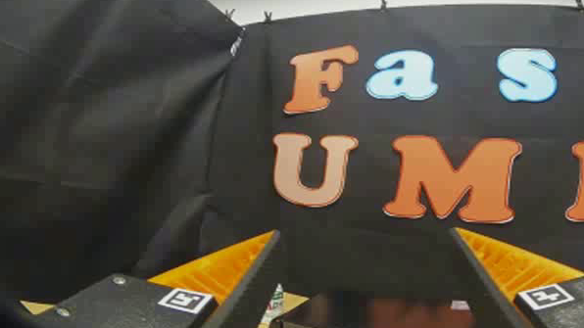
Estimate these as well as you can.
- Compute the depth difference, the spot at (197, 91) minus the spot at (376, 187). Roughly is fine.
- Around 30 cm, I think.
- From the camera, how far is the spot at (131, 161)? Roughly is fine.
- Estimated at 110 cm.
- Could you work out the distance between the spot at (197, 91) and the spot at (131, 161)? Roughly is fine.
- I get 42 cm.
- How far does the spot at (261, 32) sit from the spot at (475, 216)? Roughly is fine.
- Close to 118 cm.
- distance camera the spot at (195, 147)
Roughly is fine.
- 133 cm or so.
